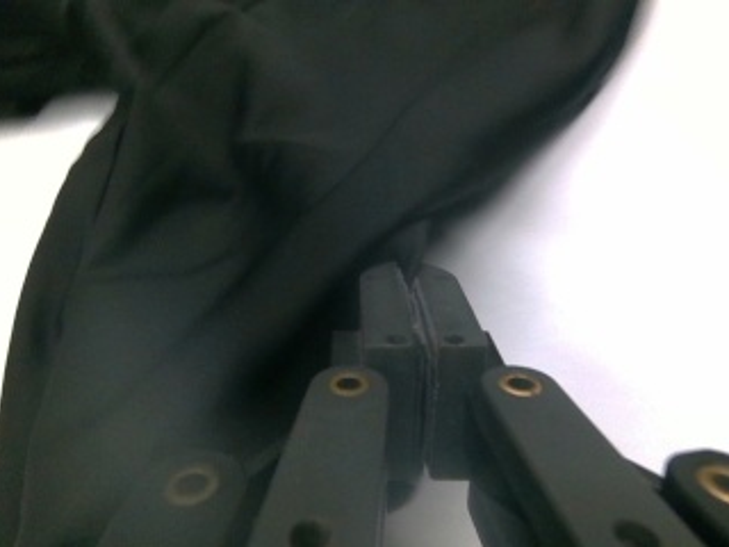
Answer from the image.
Out of pixel column 14, row 90 and pixel column 39, row 516, closest to the camera is pixel column 39, row 516.
Out of pixel column 379, row 194 and pixel column 137, row 62, closest to the camera is pixel column 379, row 194.
The distance separating pixel column 379, row 194 and pixel column 14, row 90 is roughly one hundred eighty millimetres.
A string stretched from pixel column 192, row 270 to pixel column 502, row 306 would measure ninety-two millimetres.
From the viewpoint of this photo, pixel column 14, row 299 is one hundred sixty-one millimetres away.
By my estimate, pixel column 192, row 270 is one hundred forty-six millimetres from the camera.
